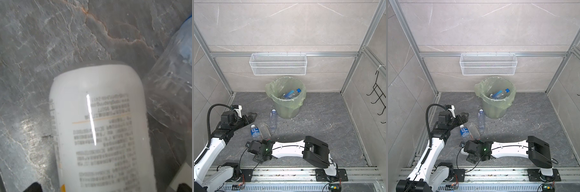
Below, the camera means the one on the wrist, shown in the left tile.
Which one is deeper in the image, point (70, 158) or point (166, 33)? Answer: point (166, 33)
Can you estimate how far point (109, 43) is from the white bottle seen at (102, 134)? Answer: 0.107 m
I'd like the distance from the camera to the white bottle seen at (102, 134). Answer: 0.074 m
What is the distance between point (142, 66) and point (97, 56), measured point to point? Answer: 0.048 m
Which is the far one, point (142, 66) or point (66, 123)? Answer: point (142, 66)
Is point (97, 56) less than 0.1 m from the camera? Answer: nope
